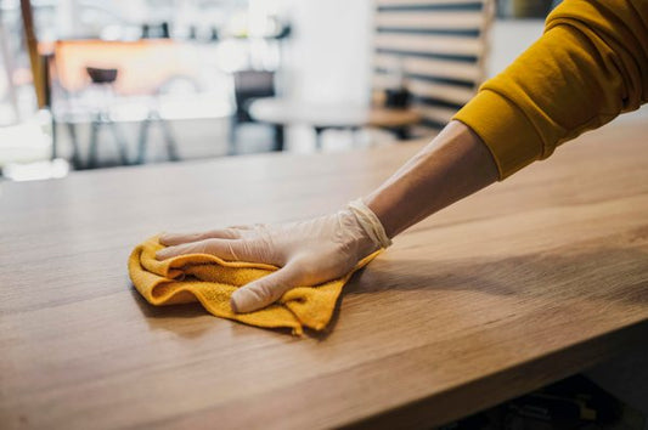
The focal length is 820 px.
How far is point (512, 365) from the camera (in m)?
0.69
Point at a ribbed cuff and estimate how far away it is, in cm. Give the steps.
Position in the image: (502, 131)
Edges: (473, 98), (530, 163)
Size in pixels = sqrt((530 - 473)^2 + (163 - 98)^2) = 86 px
True size: about 8.3 cm
Distance from the camera = focal length * true size / size in pixels = 820 * 8.3 / 86 = 79.1 cm
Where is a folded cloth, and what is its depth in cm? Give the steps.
Position in the image: (224, 282)
Edges: (129, 270), (333, 306)
Size in pixels = sqrt((333 - 129)^2 + (306 - 270)^2) = 207 px
True size: about 19.4 cm
Distance from the camera = focal length * true size / size in pixels = 820 * 19.4 / 207 = 76.9 cm
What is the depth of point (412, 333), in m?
0.72
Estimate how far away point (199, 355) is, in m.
0.69
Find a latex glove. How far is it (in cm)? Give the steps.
Position in the image: (287, 252)
Edges: (158, 259), (387, 239)
Size in pixels = sqrt((387 - 158)^2 + (259 - 239)^2) = 230 px
True size: about 22.7 cm
Distance from the camera = focal length * true size / size in pixels = 820 * 22.7 / 230 = 80.9 cm
